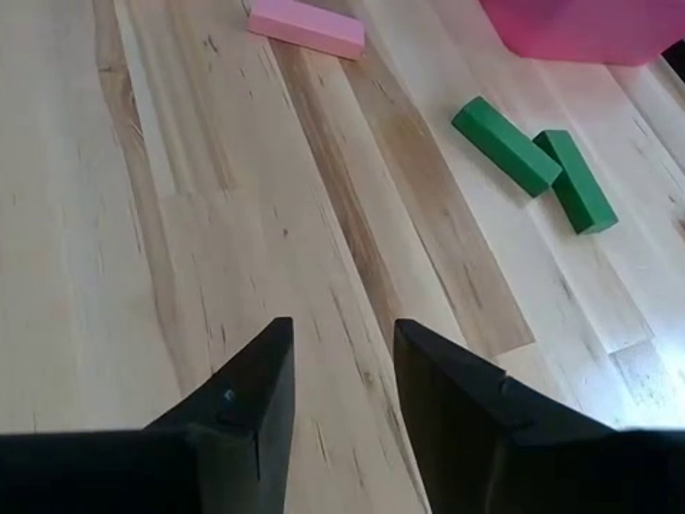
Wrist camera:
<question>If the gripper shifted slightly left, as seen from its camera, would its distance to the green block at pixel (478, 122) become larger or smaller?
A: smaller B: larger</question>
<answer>B</answer>
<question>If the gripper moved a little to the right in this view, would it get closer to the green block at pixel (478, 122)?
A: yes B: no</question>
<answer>A</answer>
